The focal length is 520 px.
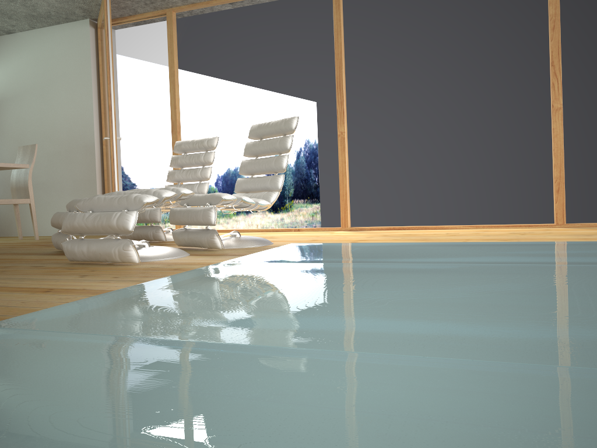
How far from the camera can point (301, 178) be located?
5.18 metres

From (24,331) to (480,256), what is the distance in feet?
6.82

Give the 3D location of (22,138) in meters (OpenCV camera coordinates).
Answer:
(-3.33, -0.84, 6.23)

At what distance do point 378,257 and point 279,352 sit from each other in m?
1.72

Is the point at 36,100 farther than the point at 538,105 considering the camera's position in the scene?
Yes

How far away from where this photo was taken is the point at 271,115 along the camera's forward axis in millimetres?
5267

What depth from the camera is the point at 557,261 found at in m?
2.38

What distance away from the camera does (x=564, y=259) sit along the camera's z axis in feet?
7.92

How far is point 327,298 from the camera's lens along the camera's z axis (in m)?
1.70

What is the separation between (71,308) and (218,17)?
4.41m

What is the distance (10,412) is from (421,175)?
4.28m

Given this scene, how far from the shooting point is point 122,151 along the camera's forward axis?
68.8ft

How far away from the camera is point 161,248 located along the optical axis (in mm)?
3191

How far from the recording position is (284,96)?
5213mm

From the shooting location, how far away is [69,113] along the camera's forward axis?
5.98 metres

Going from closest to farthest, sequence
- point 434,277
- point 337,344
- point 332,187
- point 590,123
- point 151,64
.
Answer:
point 337,344 < point 434,277 < point 590,123 < point 332,187 < point 151,64

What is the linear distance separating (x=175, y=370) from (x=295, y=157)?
425 cm

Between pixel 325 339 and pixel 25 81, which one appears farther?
pixel 25 81

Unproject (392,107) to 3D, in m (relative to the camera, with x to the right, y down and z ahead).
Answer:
(0.88, -0.94, 4.84)

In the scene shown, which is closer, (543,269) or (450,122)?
(543,269)

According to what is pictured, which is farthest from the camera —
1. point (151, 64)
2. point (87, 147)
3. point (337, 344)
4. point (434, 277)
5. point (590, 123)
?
point (151, 64)

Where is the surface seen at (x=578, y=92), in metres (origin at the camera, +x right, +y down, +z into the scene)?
(2.34, -0.97, 4.31)

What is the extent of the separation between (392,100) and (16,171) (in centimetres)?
402
